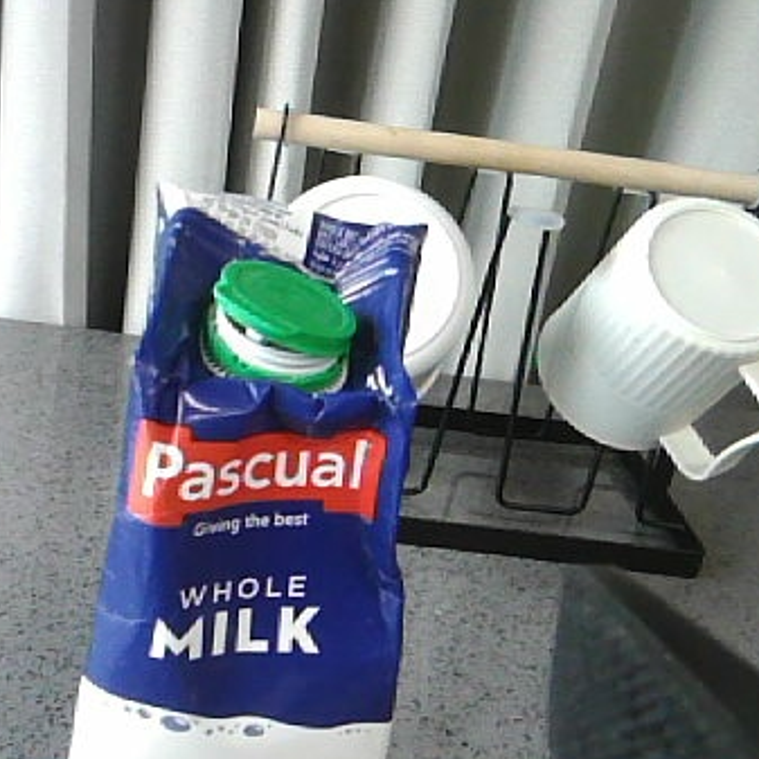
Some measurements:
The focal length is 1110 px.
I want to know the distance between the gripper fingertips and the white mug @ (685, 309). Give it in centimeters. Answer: roughly 36.4 cm
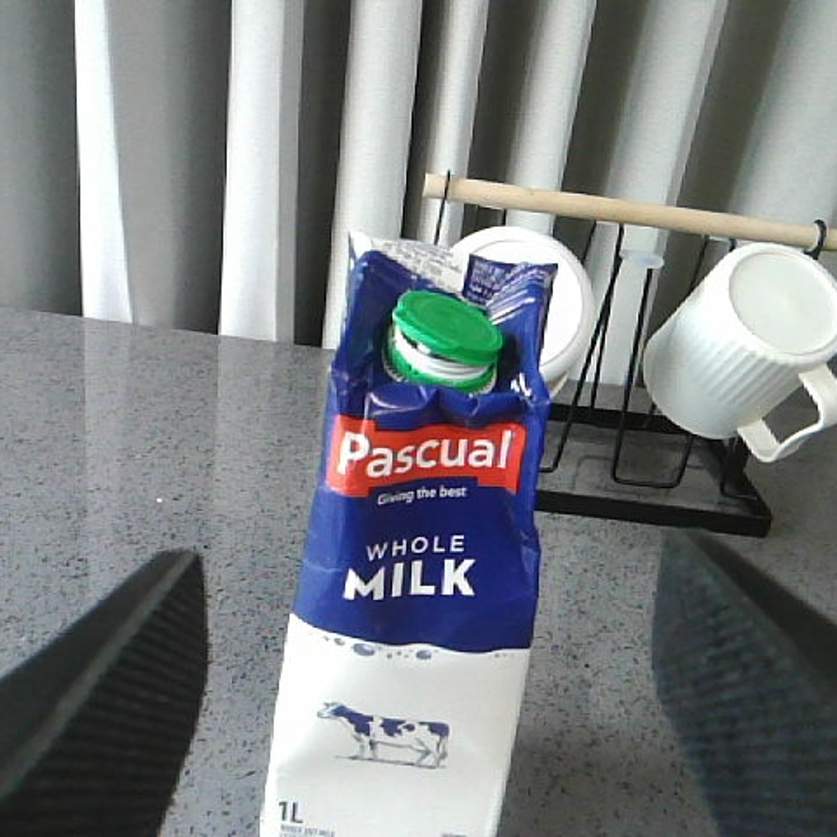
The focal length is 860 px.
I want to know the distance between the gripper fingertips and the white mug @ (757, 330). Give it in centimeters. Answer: roughly 36.5 cm
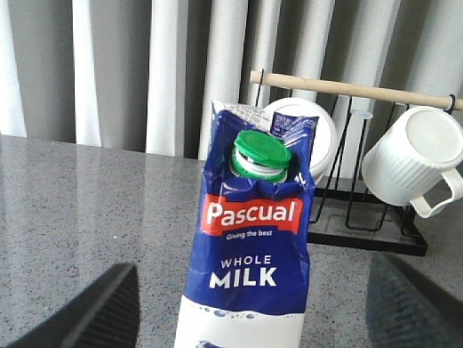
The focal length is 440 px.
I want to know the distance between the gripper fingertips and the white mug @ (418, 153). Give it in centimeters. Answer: roughly 36.1 cm
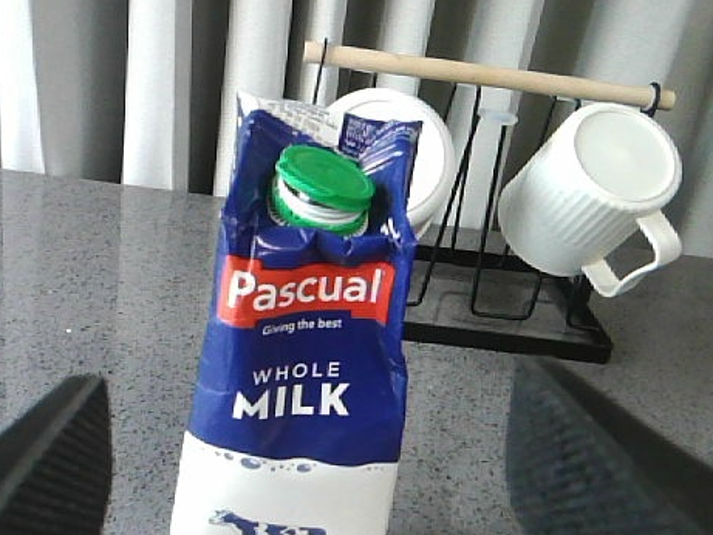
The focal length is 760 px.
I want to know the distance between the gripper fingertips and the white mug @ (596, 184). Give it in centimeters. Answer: roughly 36.2 cm
